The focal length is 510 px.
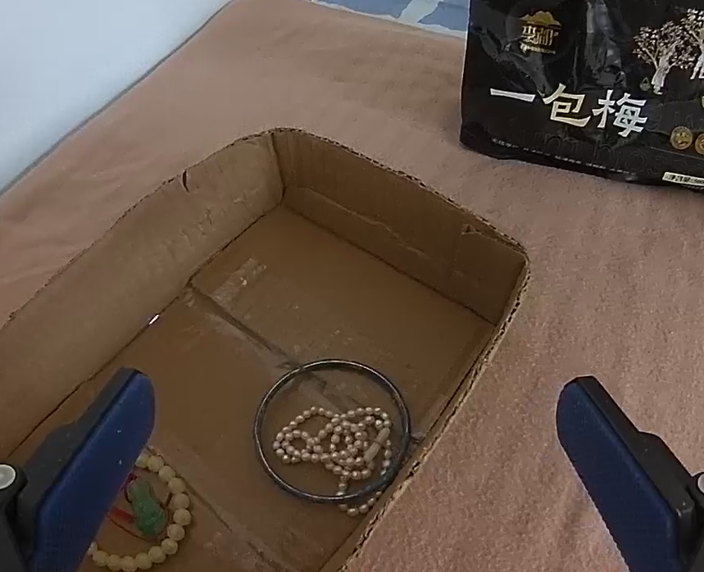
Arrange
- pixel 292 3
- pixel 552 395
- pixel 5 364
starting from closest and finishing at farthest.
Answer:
pixel 5 364, pixel 552 395, pixel 292 3

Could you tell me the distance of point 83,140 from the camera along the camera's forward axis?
371 millimetres

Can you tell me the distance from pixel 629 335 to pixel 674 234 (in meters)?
0.098

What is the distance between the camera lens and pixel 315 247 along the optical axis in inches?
11.52

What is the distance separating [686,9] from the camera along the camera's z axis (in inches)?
8.83

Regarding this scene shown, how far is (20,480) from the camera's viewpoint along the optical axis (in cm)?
6.8

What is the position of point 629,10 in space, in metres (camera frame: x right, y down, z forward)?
(0.173, -0.165, 0.243)

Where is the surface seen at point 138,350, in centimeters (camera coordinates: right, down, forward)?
(-11.6, 3.7, 25.9)

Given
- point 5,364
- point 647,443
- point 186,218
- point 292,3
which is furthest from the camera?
point 292,3

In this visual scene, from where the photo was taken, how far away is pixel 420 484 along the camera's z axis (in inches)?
8.55

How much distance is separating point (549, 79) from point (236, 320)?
243 mm

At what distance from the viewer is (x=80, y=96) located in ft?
1.274

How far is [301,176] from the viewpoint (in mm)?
290

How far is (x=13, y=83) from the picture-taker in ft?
1.058

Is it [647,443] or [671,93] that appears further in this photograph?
[671,93]

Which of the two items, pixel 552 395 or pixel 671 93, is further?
pixel 671 93

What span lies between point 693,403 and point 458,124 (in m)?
0.261

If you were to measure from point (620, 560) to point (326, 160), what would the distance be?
0.835 feet

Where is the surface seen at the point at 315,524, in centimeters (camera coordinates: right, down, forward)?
(-1.6, 10.5, 20.4)

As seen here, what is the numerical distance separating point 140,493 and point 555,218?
28.7cm

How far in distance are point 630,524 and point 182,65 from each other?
485 mm

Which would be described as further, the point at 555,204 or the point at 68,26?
the point at 68,26

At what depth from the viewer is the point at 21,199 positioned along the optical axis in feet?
1.098
